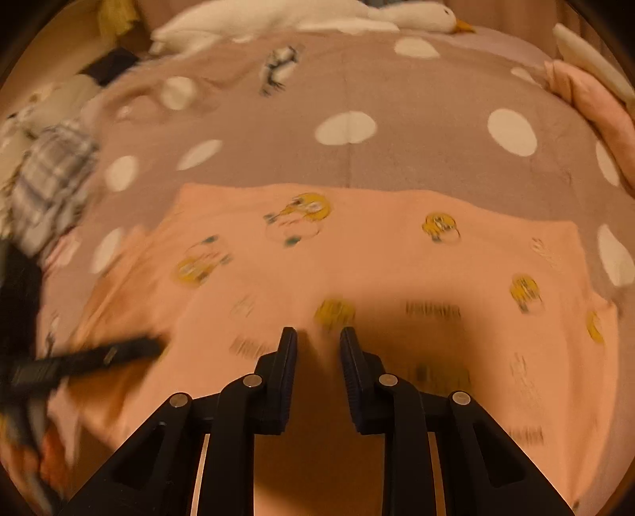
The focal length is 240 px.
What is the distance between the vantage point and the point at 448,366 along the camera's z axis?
0.09 m

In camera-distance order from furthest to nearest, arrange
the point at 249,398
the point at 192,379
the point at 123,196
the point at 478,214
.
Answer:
the point at 123,196 > the point at 478,214 > the point at 192,379 > the point at 249,398

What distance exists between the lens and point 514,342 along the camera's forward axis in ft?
0.29

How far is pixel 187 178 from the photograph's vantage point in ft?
0.78

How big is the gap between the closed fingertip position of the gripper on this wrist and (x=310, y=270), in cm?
3.8

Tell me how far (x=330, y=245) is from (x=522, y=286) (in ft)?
0.39

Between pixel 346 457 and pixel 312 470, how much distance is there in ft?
0.05

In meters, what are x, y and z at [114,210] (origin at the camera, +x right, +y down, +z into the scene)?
(-0.289, -0.089, 0.253)

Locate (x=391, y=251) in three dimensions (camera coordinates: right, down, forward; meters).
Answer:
(0.042, -0.011, 0.132)

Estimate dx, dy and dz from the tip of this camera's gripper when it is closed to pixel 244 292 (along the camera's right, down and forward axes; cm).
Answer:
(-4.3, -2.5, 0.8)

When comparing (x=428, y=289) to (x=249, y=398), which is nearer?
(x=249, y=398)

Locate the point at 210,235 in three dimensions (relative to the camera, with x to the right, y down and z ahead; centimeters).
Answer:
(-8.0, -2.7, 17.1)

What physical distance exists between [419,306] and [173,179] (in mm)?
291

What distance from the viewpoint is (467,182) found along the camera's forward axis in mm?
156

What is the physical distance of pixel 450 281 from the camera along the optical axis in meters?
0.11

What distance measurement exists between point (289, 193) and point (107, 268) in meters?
0.21

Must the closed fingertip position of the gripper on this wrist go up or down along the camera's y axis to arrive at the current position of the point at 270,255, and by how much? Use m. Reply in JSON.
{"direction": "up", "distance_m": 0.047}

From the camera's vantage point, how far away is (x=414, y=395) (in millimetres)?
68

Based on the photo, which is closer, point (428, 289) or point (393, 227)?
point (428, 289)

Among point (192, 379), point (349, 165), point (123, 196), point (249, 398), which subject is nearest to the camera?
point (249, 398)

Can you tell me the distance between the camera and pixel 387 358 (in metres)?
0.10

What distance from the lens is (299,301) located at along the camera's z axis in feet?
0.42

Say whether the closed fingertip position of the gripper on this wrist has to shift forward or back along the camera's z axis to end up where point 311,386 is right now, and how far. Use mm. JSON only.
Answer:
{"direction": "back", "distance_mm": 27}

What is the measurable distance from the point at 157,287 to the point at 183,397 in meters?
0.12

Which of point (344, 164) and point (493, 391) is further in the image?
point (344, 164)

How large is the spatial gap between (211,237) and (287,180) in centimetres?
7.8

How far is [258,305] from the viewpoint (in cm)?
13.1
